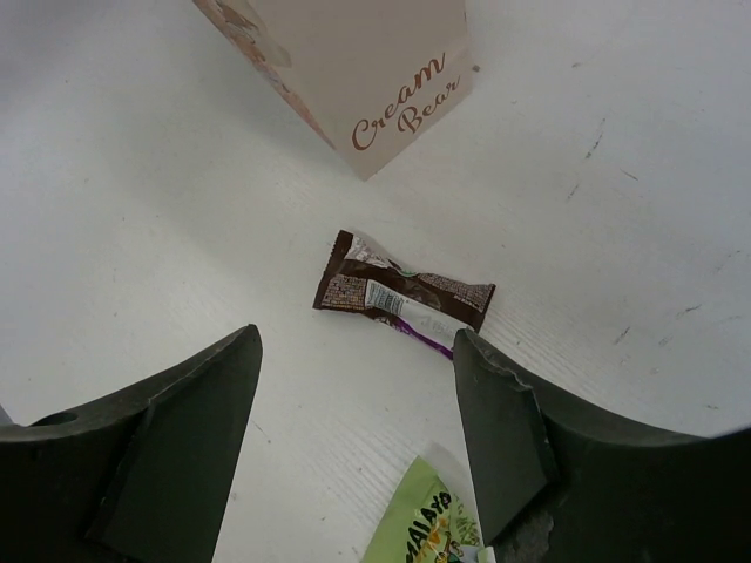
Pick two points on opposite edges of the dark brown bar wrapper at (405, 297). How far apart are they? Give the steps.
Physical span ≈ 11.7 cm
Opposite edges: (326, 268), (481, 325)
Span in pixels = √((481 - 326)² + (325 - 268)²) = 165 px
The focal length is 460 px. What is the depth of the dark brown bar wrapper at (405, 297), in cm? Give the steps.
Distance = focal length · physical span / span in pixels = 460 · 11.7 / 165 = 32.6 cm
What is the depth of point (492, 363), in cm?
11.2
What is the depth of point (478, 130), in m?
0.35
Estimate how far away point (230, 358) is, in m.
0.12
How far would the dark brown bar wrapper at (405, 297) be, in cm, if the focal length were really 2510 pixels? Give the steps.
Distance = focal length · physical span / span in pixels = 2510 · 11.7 / 165 = 178.0 cm
